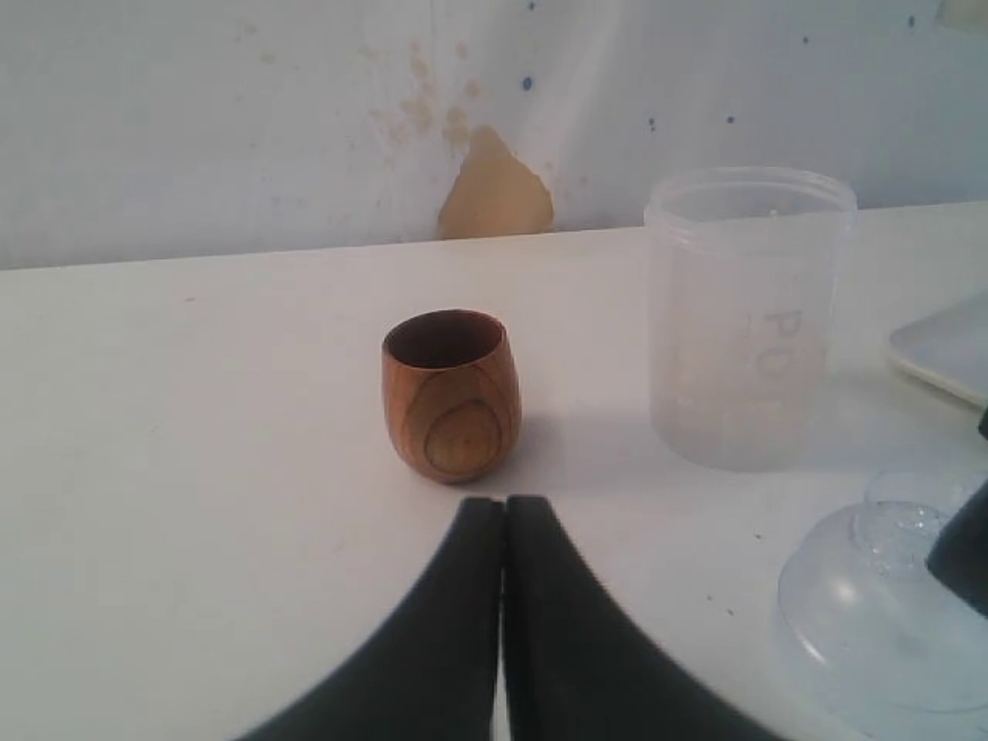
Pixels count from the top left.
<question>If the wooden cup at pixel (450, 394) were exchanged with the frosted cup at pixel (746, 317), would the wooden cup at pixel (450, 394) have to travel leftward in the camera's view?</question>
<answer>no</answer>
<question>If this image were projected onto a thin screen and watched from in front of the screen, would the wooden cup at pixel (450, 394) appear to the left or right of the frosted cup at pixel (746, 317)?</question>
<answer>left</answer>
